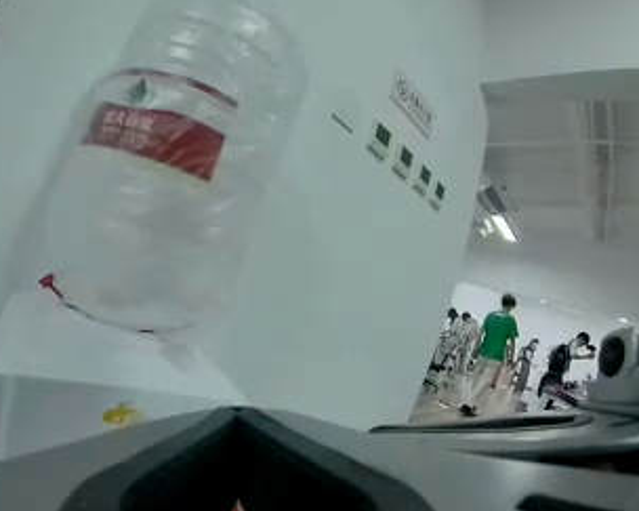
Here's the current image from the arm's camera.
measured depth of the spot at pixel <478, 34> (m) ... 1.426
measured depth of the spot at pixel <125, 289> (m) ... 0.278
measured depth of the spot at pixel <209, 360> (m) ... 0.414
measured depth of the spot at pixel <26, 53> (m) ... 0.289
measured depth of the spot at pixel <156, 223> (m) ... 0.278
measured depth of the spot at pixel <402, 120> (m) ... 0.970
